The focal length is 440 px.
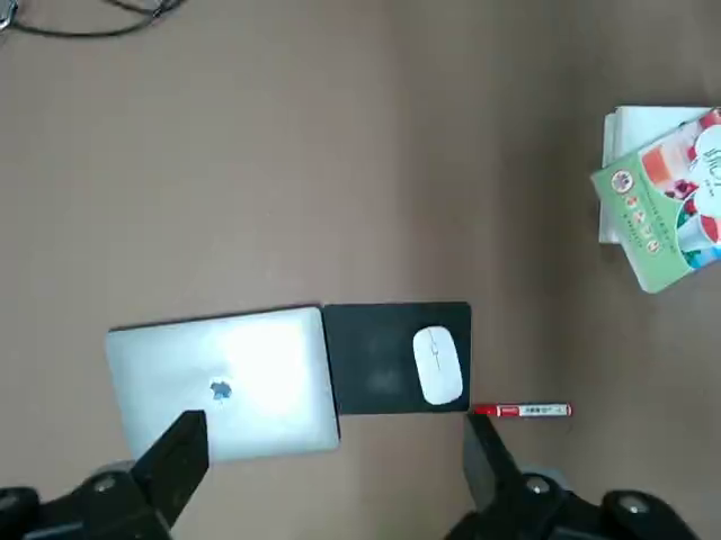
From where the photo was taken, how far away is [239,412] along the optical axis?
624mm

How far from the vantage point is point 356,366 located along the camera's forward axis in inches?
24.56

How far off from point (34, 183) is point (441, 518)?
751 millimetres

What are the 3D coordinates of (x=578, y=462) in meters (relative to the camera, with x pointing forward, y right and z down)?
(0.654, 0.326, 0.282)

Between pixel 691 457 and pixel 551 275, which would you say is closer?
pixel 551 275

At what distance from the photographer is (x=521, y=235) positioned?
605mm

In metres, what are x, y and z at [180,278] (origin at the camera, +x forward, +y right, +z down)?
(0.603, -0.251, 0.003)

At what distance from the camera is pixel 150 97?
56.9 centimetres

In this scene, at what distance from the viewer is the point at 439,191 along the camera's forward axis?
0.595 metres

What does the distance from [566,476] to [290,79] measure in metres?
0.698

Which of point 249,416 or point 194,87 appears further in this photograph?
point 249,416

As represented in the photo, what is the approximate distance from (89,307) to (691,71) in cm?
87.9

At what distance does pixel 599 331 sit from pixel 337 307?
0.379 meters

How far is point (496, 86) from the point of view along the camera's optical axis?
0.577m

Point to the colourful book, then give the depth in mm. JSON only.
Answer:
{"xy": [664, 207], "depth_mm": 554}

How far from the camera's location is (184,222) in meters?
0.593

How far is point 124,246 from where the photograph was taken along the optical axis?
595mm

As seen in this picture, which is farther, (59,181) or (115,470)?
(59,181)
